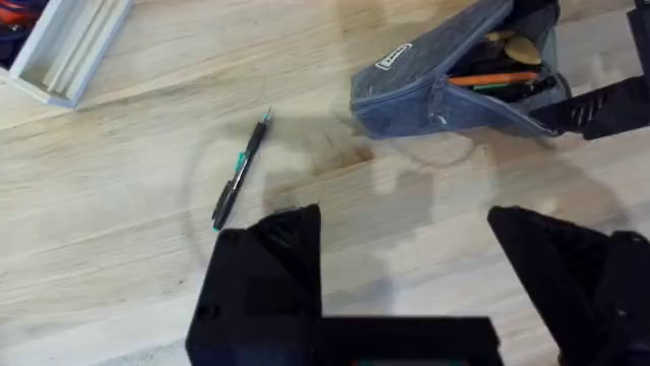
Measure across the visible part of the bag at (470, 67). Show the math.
Actual size ≈ 20.8 cm
Edges: (363, 69), (555, 67)
Size in the image = √((555 - 363)² + (69 - 67)²) = 192 px
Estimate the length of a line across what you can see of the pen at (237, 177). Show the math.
Actual size ≈ 14.4 cm
Edges: (214, 228), (268, 110)
Size in the image = √((268 - 214)² + (228 - 110)²) = 130 px
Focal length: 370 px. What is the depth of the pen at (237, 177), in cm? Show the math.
Depth = focal length · actual size / size in the image = 370 · 14.4 / 130 = 41.0 cm
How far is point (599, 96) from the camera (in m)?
0.32
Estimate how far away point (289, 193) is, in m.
0.42
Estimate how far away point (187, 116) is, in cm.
40.8
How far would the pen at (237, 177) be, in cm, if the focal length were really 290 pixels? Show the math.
Depth = focal length · actual size / size in the image = 290 · 14.4 / 130 = 32.1 cm
